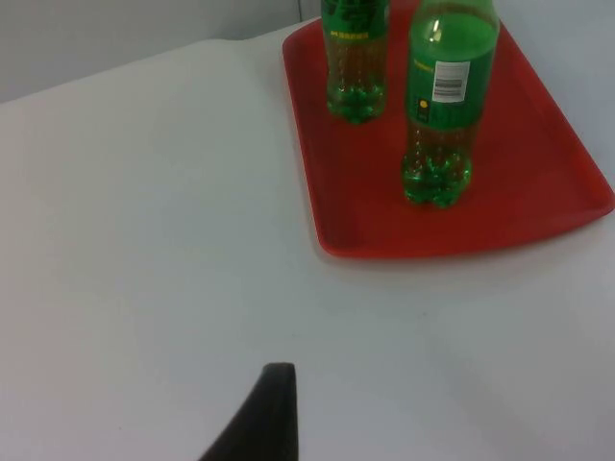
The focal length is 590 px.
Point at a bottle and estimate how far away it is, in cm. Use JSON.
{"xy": [454, 33], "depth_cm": 40.7}
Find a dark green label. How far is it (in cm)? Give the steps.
Position in the image: (349, 19)
Endpoints: (323, 20), (387, 20)
Size in the image = 387 − 323 = 64 px
True size ≈ 5.8 cm
Depth = focal length × true size ÷ size in the image = 590 × 5.8 ÷ 64 = 53.5 cm
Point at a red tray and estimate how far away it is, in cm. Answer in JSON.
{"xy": [539, 186], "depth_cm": 53.4}
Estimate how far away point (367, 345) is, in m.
0.447
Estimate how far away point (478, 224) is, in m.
0.512
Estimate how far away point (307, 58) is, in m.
0.690
